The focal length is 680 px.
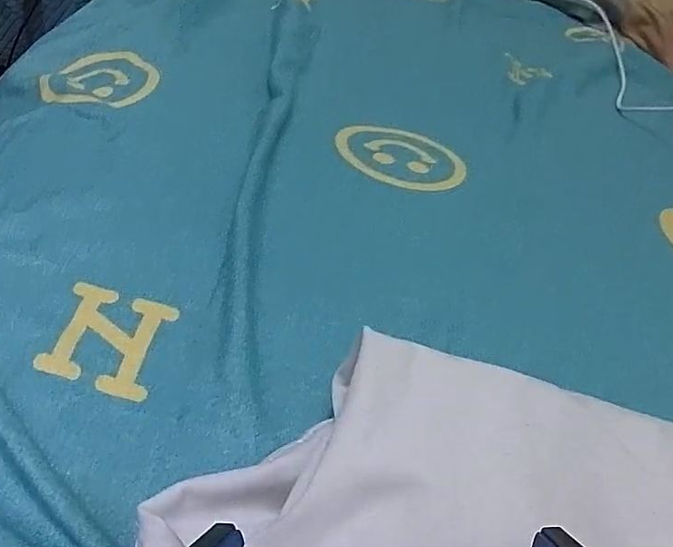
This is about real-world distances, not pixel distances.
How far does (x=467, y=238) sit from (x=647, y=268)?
11.5 cm

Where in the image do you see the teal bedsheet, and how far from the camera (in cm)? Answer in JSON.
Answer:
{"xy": [293, 199], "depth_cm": 31.9}

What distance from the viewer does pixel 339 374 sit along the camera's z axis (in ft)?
0.747

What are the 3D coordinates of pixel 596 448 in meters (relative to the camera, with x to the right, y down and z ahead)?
(0.084, 0.055, 0.203)

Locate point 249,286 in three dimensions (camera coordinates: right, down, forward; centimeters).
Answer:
(-3.4, 0.5, 26.5)

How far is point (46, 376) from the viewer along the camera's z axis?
21.3 centimetres

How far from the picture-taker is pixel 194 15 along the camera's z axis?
460 mm

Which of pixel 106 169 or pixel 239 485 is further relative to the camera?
pixel 106 169

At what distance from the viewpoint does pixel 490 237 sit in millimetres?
339

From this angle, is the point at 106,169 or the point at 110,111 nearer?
the point at 106,169

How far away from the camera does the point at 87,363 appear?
22.1 centimetres

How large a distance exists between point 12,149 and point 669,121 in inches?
21.51

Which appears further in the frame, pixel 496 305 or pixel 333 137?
pixel 333 137

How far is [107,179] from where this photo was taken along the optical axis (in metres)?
0.303

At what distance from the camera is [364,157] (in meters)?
0.368

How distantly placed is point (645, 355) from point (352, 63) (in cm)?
28.1

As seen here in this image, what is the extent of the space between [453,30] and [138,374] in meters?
0.459

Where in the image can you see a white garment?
[530,500]

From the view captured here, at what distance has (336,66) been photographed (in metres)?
0.451
